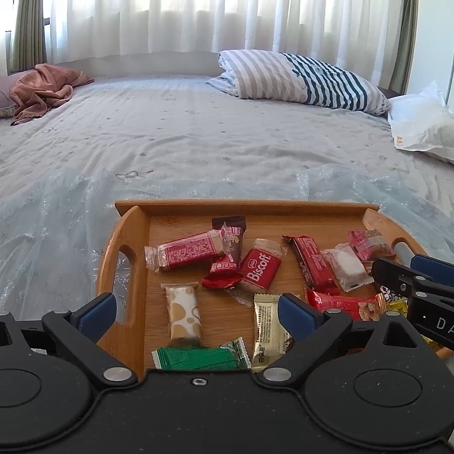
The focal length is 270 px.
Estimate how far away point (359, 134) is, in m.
0.78
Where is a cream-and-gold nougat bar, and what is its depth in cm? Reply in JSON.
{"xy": [183, 315], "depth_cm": 20.7}
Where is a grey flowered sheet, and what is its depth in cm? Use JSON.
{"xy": [164, 139], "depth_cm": 53.8}
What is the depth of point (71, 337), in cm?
7.5
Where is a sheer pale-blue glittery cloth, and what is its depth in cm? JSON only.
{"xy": [0, 233], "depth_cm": 27.2}
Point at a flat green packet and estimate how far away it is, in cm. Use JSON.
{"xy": [201, 359], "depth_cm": 17.0}
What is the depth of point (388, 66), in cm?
124.5
